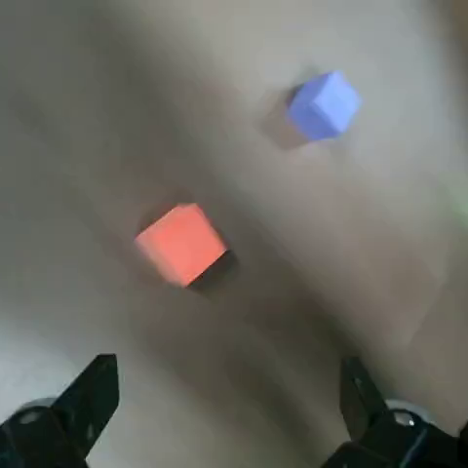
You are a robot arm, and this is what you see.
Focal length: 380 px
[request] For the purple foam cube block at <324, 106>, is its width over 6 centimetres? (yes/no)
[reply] yes
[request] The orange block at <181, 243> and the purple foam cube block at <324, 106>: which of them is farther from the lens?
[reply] the purple foam cube block
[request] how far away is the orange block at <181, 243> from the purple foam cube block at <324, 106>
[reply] about 24.8 centimetres
